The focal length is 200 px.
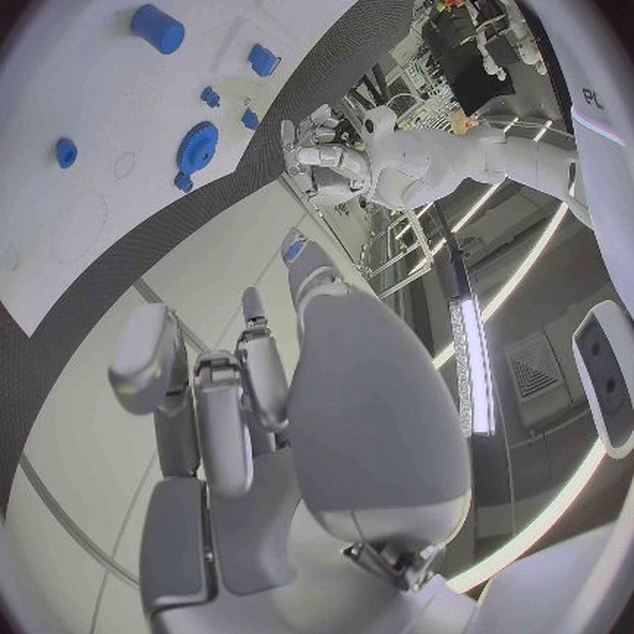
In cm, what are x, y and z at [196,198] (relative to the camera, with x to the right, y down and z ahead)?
(-22.8, -18.6, 31.5)

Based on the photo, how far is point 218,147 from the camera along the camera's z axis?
247 mm

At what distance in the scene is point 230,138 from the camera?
0.256 m

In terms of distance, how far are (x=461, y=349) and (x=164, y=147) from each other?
0.810 m

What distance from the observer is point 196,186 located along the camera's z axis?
27.8cm

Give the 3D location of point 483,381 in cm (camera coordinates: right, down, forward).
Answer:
(54.0, 15.7, 49.5)

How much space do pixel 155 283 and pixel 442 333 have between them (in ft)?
10.242

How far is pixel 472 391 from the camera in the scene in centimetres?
51.4

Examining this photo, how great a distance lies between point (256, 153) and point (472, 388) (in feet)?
2.690

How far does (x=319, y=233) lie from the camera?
52.91 inches

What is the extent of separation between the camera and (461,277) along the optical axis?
0.617 meters

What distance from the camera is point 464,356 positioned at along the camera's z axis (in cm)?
55.4

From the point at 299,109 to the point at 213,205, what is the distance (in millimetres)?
275

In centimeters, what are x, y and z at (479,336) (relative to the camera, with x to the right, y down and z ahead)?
(54.5, 4.3, 53.6)

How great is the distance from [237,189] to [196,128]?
0.334 metres

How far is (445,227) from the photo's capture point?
643mm

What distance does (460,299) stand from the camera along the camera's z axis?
599 mm

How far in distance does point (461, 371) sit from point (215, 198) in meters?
0.817
